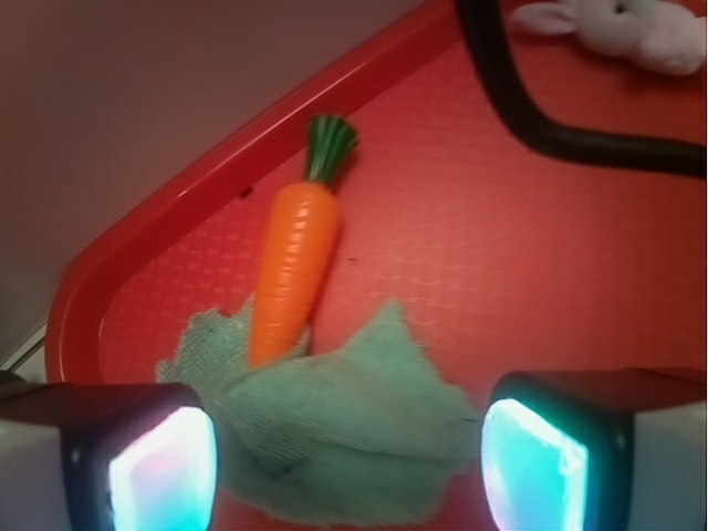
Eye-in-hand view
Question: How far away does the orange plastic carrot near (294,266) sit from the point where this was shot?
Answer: 140 mm.

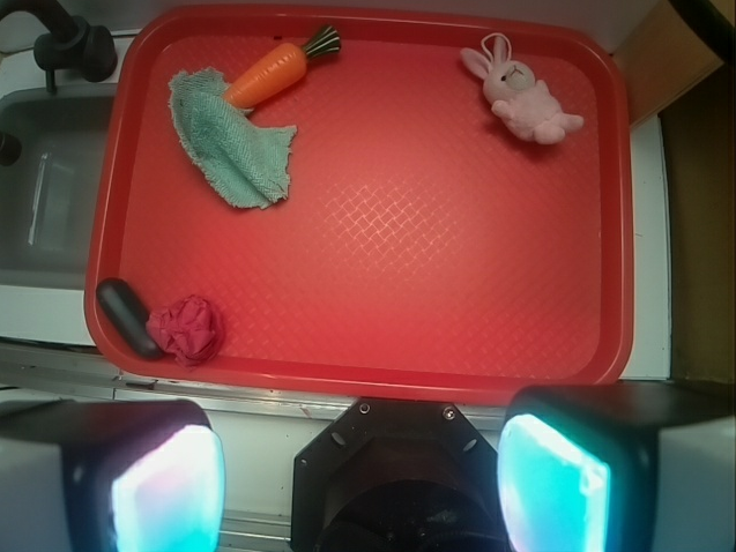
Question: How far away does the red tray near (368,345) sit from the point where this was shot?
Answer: 285 mm.

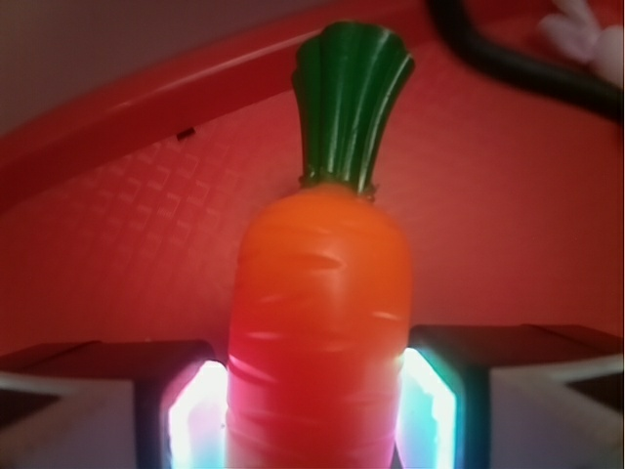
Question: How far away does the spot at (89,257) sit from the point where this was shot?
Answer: 114 mm.

